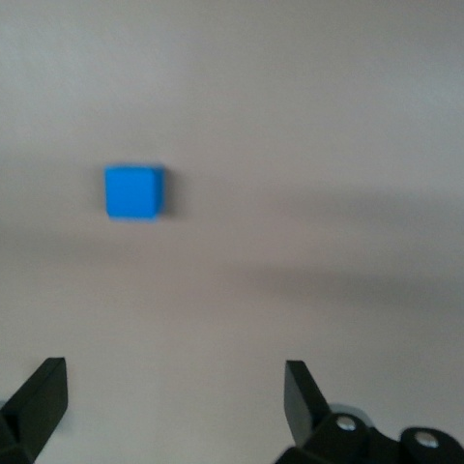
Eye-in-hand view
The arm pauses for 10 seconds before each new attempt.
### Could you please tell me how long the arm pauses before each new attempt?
10 seconds

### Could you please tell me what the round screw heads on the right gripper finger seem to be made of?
They seem to be made of metal.

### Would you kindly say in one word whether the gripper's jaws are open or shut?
Open

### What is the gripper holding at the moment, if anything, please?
Nothing at all

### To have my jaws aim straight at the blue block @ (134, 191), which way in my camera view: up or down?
Up

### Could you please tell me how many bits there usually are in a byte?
Eight bits

